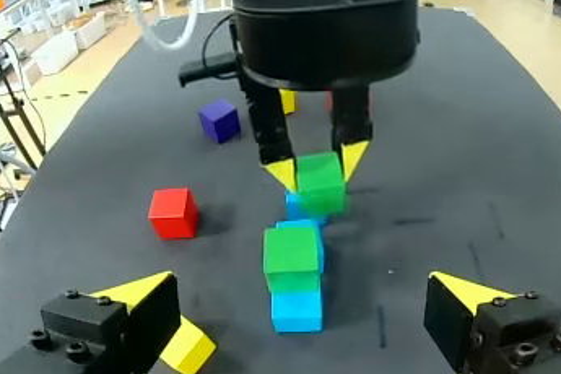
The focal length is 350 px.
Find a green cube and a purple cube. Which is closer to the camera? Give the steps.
Green cube: pixel (291, 249), depth: about 18.8 cm
Purple cube: pixel (218, 119), depth: about 32.9 cm
Compare the depths: 18.8 < 32.9
Closer: green cube
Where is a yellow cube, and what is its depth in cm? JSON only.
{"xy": [191, 347], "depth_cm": 16.9}
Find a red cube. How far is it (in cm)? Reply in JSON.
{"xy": [171, 210], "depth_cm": 24.6}
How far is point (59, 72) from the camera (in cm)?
221.9
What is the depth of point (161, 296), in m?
0.088
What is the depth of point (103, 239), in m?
0.258
